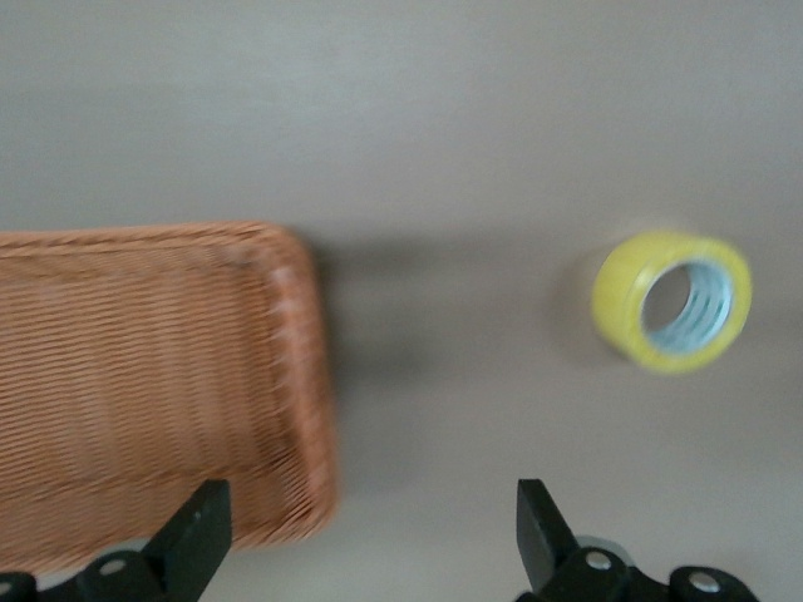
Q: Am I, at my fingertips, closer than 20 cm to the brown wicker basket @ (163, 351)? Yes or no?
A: No.
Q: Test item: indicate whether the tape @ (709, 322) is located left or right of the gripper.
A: I'm going with right.
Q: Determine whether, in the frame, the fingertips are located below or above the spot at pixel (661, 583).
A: The fingertips appear above the spot at pixel (661, 583) in the frame.
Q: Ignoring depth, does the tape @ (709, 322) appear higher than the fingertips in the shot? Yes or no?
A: Yes.
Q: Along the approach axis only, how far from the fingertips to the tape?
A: Close to 23.3 cm.
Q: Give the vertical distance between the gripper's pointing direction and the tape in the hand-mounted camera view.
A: You need 2.8 cm up.
